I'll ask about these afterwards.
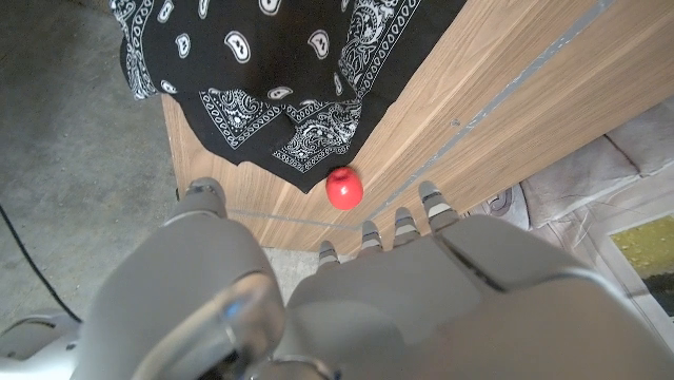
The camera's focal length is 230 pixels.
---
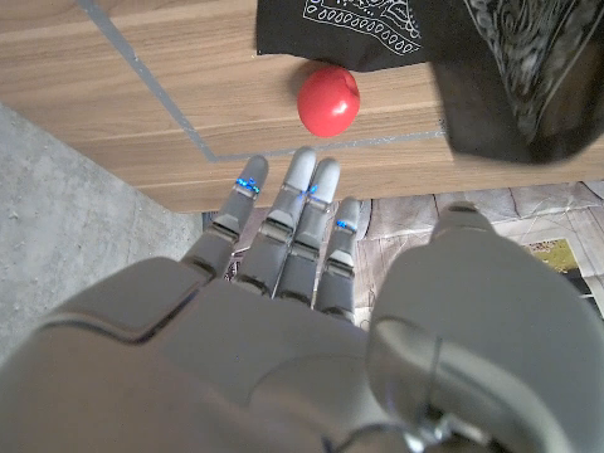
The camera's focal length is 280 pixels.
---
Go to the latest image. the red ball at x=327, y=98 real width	79 mm.
